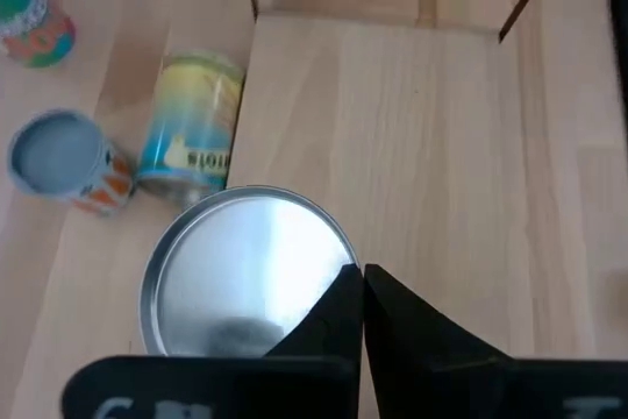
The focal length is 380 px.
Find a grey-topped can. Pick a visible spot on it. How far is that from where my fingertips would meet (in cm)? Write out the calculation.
Where the fingertips would meet: pixel (359, 279), depth: about 11.0 cm
Grey-topped can: pixel (69, 168), depth: about 26.3 cm
Forward = object depth - fingertip depth = 26.3 - 11.0 = 15.3 cm
Right of the fingertips: about -19.0 cm
Down from the fingertips: about -5.1 cm
Total distance = sqrt(forward^2 + right^2 + down^2) = sqrt(15.3^2 + (-19.0)^2 + (-5.1)^2) = 24.9 cm
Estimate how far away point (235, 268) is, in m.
0.109
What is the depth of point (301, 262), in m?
0.109
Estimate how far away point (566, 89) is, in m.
0.345
